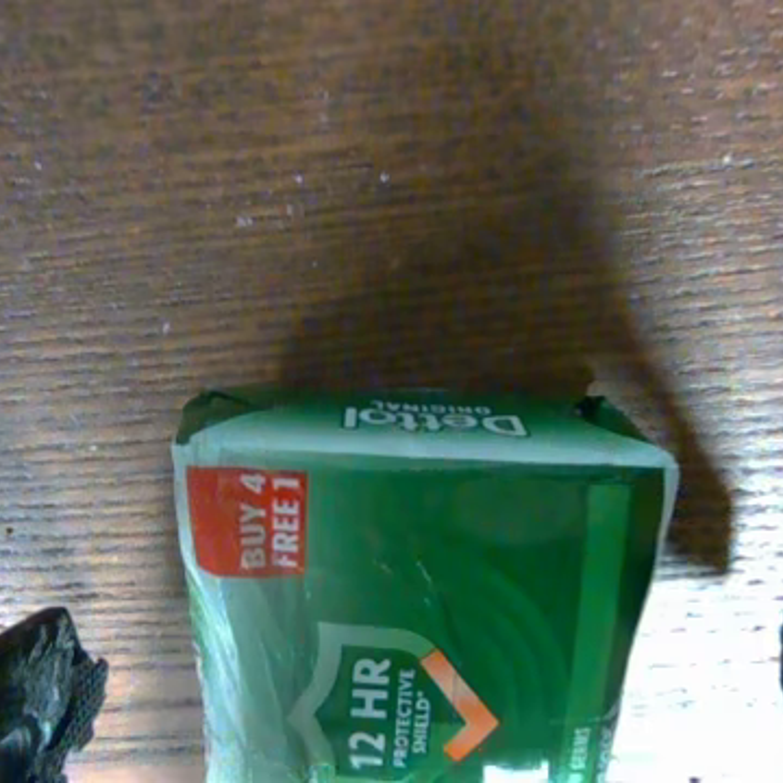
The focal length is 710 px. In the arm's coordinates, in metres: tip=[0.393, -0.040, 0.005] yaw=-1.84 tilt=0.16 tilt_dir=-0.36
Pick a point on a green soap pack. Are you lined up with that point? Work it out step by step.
Green soap pack: at (420, 529)
Spot straight below the gripper: (400, 648)
Offset right in the picture ≈ 0.001 m
Offset up in the picture ≈ 0.025 m
Picture right, in the arm's axes = (cos(yaw), sin(yaw)) = (cos(-1.84), sin(-1.84)) = (-0.266, -0.964)
Picture up, in the arm's axes = (-sin(yaw), cos(yaw)) = (0.964, -0.266)
Move = offset right * picture right + offset up * picture up = 0.001 * (-0.266, -0.964) + 0.025 * (0.964, -0.266) = (0.024, -0.008) m
New position = tip + move = (0.393, -0.040) + (0.024, -0.008) = (0.417, -0.048) m
Distance to move = sqrt(0.024^2 + (-0.008)^2) = 0.025 m
Lined up (within 0.02 m)? 0.025 >= 0.02, so no
